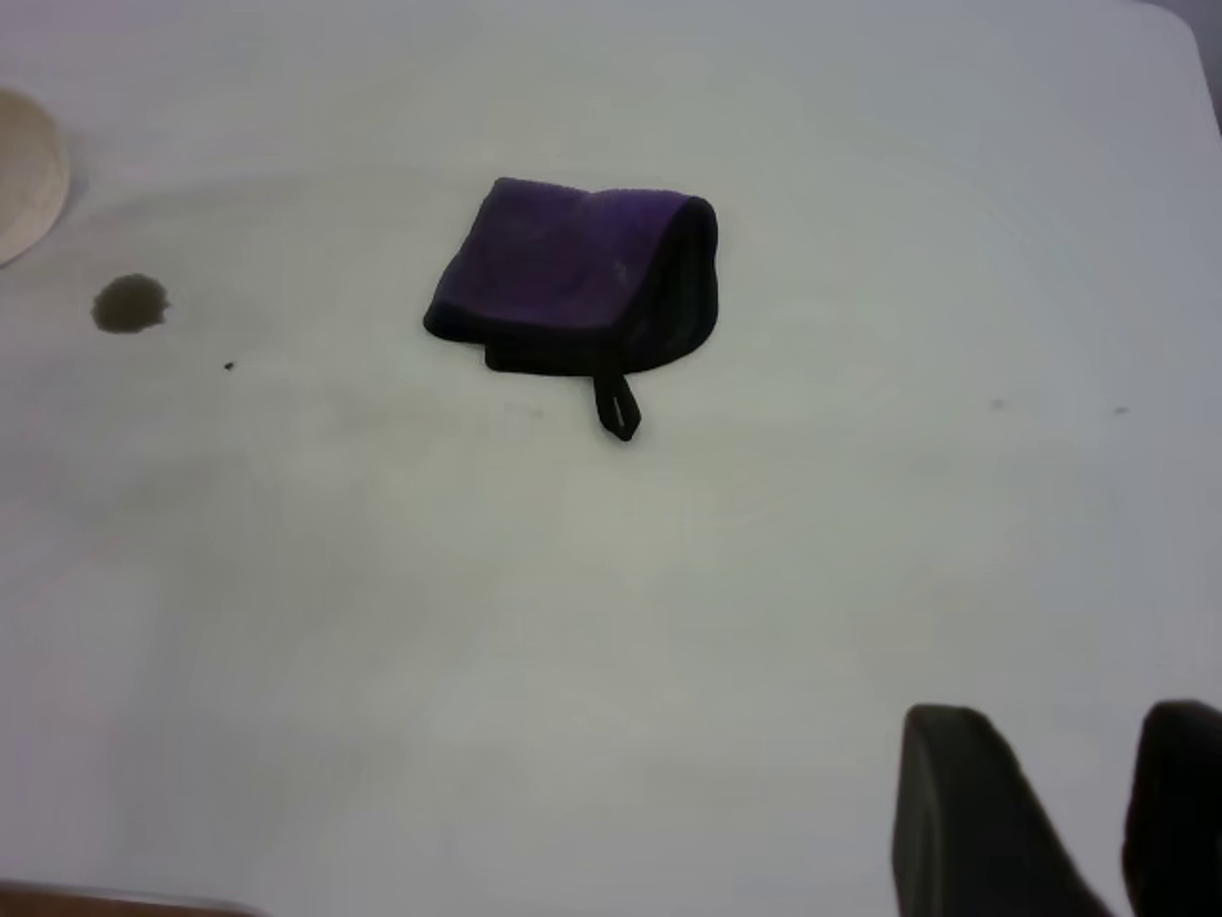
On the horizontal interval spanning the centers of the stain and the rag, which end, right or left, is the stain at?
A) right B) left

B) left

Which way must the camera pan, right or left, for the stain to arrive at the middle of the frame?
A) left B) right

A) left

